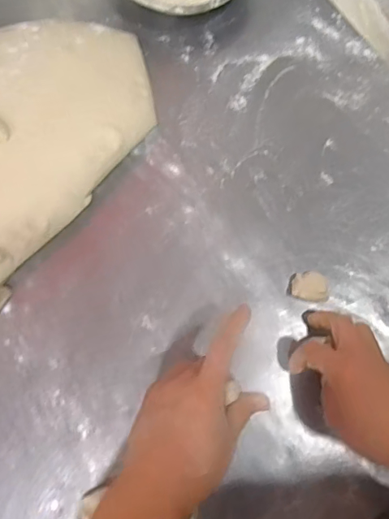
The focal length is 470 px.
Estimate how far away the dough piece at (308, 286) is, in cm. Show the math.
Opposite edges: (288, 287), (328, 287)
Actual size ≈ 4.1 cm
Size in pixels = 328 - 288 = 40 px
Depth = focal length × actual size / size in pixels = 470 × 4.1 / 40 = 48.2 cm
